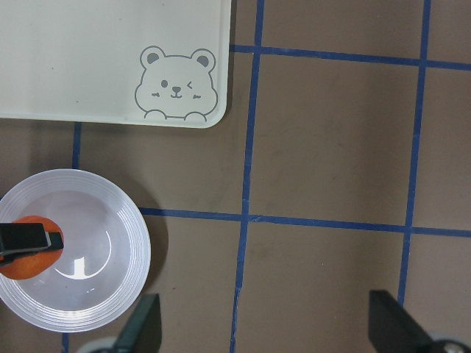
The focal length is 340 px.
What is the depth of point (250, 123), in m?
0.486
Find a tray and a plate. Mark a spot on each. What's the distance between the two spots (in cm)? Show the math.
Tray: at (120, 62), depth: about 47.8 cm
Plate: at (96, 281), depth: about 48.5 cm
Offset in the image plane: about 31.3 cm
Depth offset = 48.5 - 47.8 = 0.7 cm
Straight-line distance = sqrt(offset in the image plane^2 + depth offset^2) = sqrt(31.3^2 + 0.7^2) = 31.3 cm
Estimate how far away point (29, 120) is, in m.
0.480
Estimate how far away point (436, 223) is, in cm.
49.7
